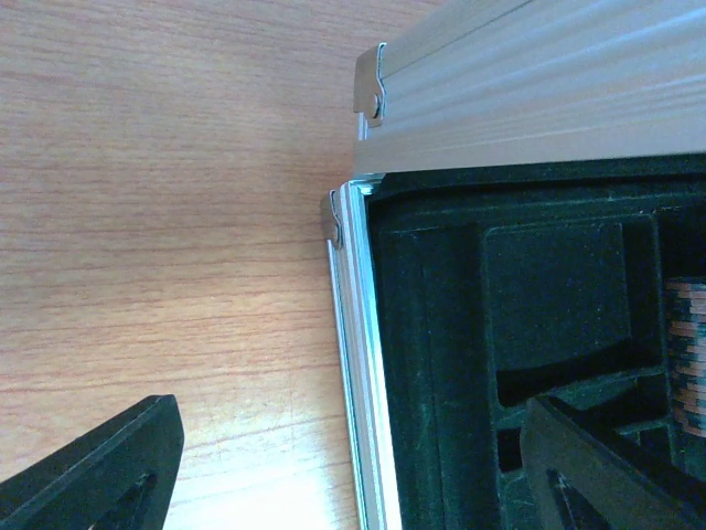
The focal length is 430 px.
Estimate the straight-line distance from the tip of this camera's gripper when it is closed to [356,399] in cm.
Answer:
5.5

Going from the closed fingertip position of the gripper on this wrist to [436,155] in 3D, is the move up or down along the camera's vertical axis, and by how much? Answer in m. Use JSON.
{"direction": "up", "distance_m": 0.058}

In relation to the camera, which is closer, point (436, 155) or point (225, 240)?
point (436, 155)

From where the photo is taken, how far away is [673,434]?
201 mm

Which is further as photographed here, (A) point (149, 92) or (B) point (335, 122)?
(B) point (335, 122)

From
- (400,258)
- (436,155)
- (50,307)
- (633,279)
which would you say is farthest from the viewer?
(633,279)

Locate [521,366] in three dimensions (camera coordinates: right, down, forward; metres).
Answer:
(0.073, 0.042, 0.183)

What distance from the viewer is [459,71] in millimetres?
83

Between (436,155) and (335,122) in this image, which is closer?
(436,155)

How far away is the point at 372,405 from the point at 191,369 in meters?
0.061

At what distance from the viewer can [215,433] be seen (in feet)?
0.477

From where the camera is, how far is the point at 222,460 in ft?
0.479

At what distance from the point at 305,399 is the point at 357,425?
21mm

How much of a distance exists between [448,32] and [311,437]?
13.5 centimetres

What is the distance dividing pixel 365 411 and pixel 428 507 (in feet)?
0.175

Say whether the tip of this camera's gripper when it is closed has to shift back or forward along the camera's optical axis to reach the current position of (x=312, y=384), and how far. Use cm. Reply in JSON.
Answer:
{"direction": "forward", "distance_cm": 6.3}

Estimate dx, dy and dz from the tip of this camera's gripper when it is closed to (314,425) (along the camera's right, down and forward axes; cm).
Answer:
(-1.3, 2.4, 6.3)

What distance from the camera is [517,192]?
145 millimetres

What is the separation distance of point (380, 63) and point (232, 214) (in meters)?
0.071

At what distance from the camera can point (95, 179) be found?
0.133m

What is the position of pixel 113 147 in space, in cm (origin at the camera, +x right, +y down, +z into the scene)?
(-7.5, -3.8, 13.5)

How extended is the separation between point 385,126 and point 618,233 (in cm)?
15.4

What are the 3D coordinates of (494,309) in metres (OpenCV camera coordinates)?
(0.060, 0.017, 0.178)

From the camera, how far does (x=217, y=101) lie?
5.79 inches

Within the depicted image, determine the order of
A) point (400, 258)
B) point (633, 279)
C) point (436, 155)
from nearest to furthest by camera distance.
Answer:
point (436, 155), point (400, 258), point (633, 279)

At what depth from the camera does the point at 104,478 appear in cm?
6.7

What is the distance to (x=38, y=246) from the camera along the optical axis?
128mm
